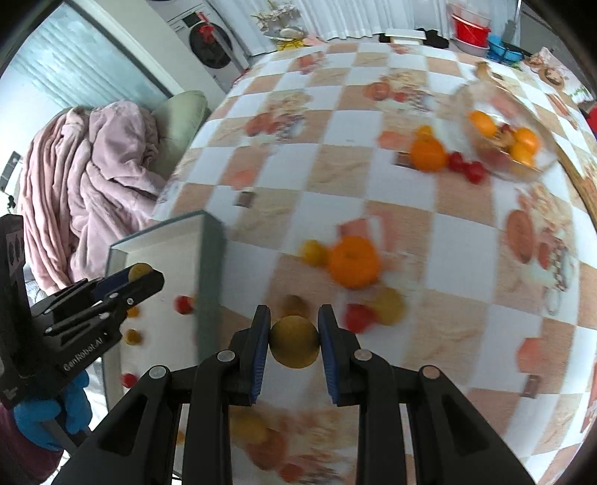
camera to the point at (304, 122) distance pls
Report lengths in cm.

~26 cm

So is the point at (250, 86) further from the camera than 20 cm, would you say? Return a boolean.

True

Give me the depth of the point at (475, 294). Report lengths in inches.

~5 in

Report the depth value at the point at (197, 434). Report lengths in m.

~0.04 m

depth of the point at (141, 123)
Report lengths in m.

~0.48 m

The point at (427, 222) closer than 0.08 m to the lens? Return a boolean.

False

